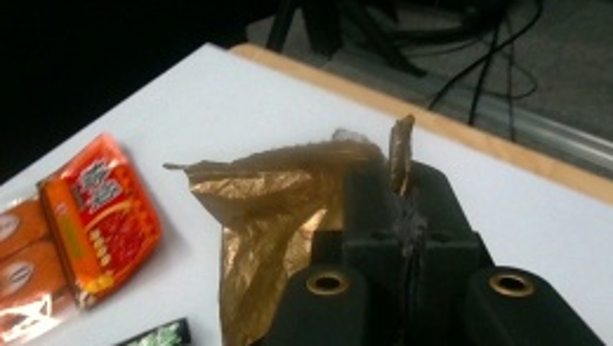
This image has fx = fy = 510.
From the lens, the surface at (576, 15) is about 1.602 m away.
In this image, the depth of the surface at (137, 213) is roughly 0.463 m.
The segment joining the surface at (50, 215) and the surface at (156, 95) has a length of 0.193 m.
Comparing the surface at (156, 95) and the surface at (569, 76), the more distant object is the surface at (569, 76).
Measured from the camera, the surface at (57, 111) is 1.166 m away.
Depth comparison of the surface at (50, 215) and the surface at (597, 142): the farther is the surface at (597, 142).
The surface at (137, 213) and the surface at (569, 76) are 1.348 m apart.
